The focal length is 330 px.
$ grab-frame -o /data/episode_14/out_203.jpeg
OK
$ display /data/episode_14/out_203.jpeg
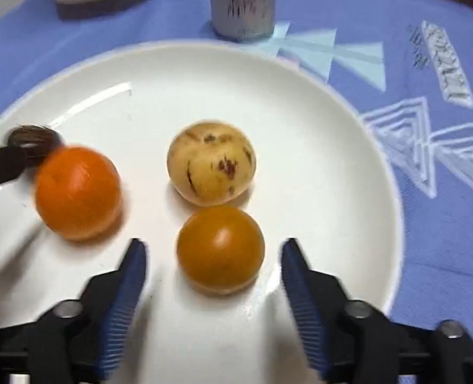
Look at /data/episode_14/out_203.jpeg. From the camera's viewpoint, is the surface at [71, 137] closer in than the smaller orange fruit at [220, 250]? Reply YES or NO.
NO
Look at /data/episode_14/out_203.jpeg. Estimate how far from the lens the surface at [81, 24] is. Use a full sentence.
The camera is separated from the surface at [81, 24] by 34.4 centimetres.
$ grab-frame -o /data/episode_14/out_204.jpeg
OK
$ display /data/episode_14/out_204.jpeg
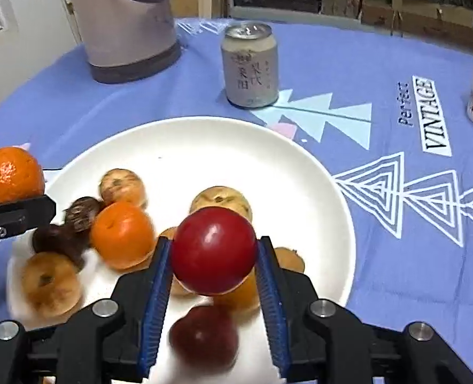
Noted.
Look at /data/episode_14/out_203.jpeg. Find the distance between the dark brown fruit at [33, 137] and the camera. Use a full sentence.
In camera coordinates, the dark brown fruit at [33, 137] has a depth of 16.6 centimetres.
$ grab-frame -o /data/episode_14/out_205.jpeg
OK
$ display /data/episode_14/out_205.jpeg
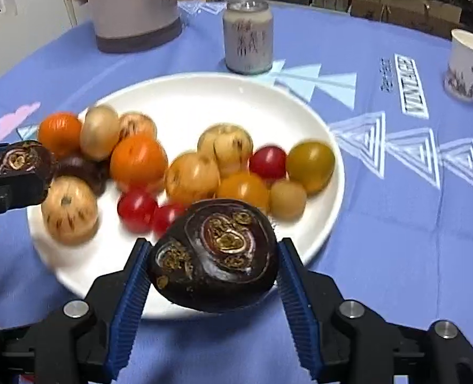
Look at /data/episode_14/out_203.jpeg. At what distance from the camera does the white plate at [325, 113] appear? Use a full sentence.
The estimated depth of the white plate at [325, 113] from the camera is 18.8 centimetres.
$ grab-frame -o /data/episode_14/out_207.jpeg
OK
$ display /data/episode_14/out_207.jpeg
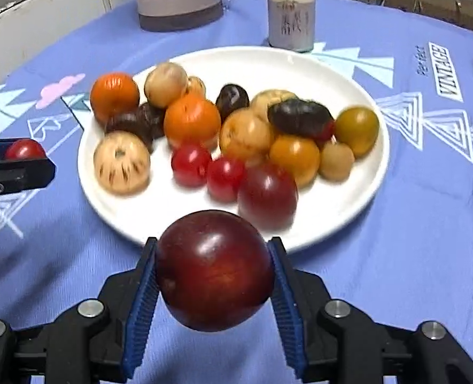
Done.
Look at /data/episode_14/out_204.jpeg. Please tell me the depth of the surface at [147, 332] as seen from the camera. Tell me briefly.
The camera depth at the surface at [147, 332] is 7.3 centimetres.
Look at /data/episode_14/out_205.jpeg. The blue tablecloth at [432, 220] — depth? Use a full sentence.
The range from the camera to the blue tablecloth at [432, 220] is 24.5 centimetres.
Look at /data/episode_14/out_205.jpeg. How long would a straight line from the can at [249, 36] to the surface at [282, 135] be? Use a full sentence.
A string stretched from the can at [249, 36] to the surface at [282, 135] would measure 15.6 centimetres.
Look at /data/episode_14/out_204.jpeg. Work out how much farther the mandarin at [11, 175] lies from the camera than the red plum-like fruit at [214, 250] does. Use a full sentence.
Subtracting the depth of the red plum-like fruit at [214, 250] from that of the mandarin at [11, 175] gives 3.7 centimetres.
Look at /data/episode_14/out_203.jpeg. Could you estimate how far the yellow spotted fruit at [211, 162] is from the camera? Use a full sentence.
The yellow spotted fruit at [211, 162] appears at a camera distance of 14.7 centimetres.
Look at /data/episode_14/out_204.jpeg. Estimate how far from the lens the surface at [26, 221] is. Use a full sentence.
The camera is separated from the surface at [26, 221] by 14.6 centimetres.
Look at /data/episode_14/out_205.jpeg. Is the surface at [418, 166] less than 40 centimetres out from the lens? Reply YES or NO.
YES
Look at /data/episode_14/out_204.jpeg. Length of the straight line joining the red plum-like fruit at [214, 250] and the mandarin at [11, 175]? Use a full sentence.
The red plum-like fruit at [214, 250] and the mandarin at [11, 175] are 12.3 centimetres apart.
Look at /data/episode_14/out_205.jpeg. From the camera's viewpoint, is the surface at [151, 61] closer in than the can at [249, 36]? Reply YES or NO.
NO
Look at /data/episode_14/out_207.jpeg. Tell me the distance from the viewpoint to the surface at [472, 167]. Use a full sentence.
Seen from the camera, the surface at [472, 167] lies at a depth of 25.5 centimetres.
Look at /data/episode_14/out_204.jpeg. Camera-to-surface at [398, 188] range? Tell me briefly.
The camera depth at the surface at [398, 188] is 27.8 centimetres.
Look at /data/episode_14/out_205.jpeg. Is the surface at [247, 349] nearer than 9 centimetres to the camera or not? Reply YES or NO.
NO
